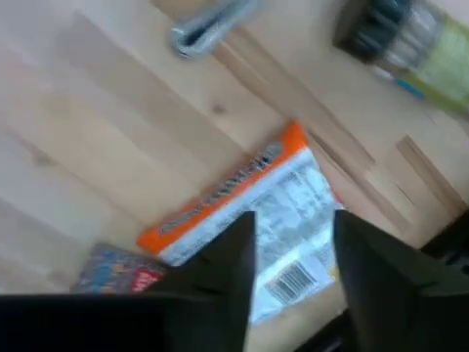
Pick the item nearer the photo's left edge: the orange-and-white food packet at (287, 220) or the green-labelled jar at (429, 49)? The orange-and-white food packet.
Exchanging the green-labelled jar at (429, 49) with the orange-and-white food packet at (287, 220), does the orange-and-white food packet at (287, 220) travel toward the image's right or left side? Right.
